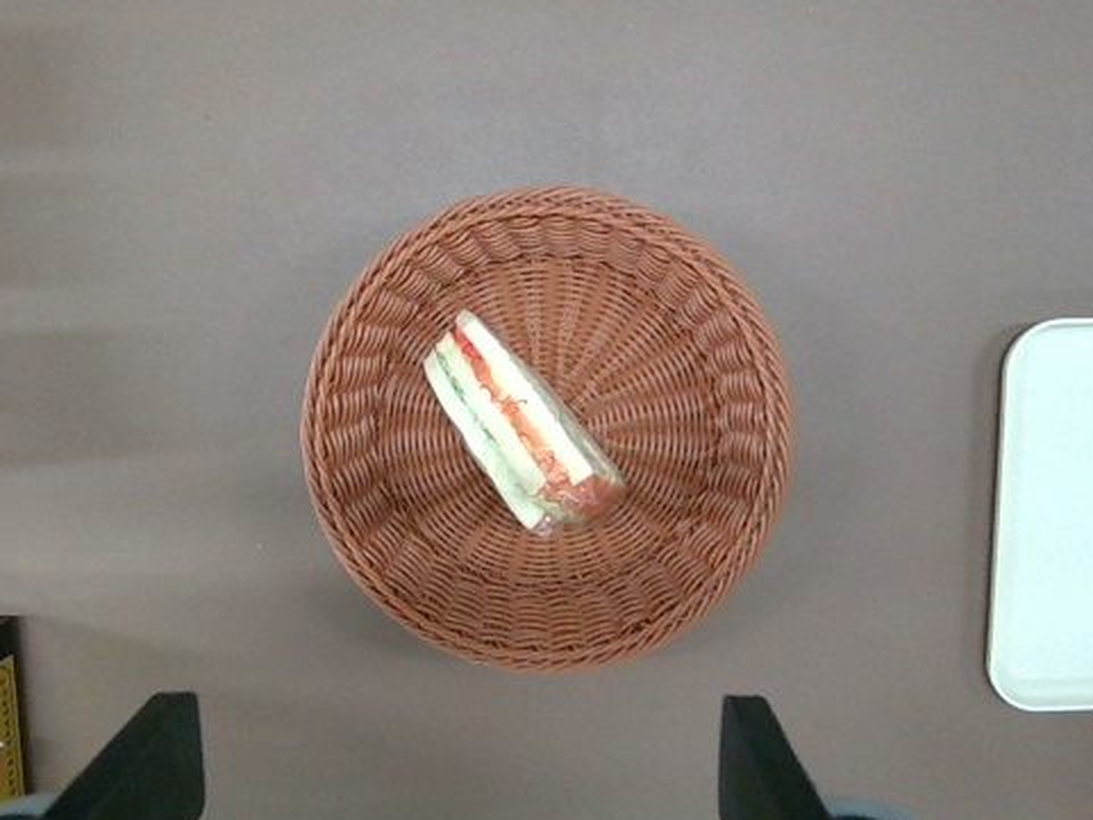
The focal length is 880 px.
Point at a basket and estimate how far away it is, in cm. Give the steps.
Pixel: (626, 312)
Edge pixels: (303, 429), (791, 429)
Size in the image = 791 - 303 = 488 px
Actual size: about 29.1 cm
Depth = focal length * actual size / size in the image = 880 * 29.1 / 488 = 52.5 cm
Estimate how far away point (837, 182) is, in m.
0.557
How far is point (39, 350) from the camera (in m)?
0.580
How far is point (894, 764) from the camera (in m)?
0.611
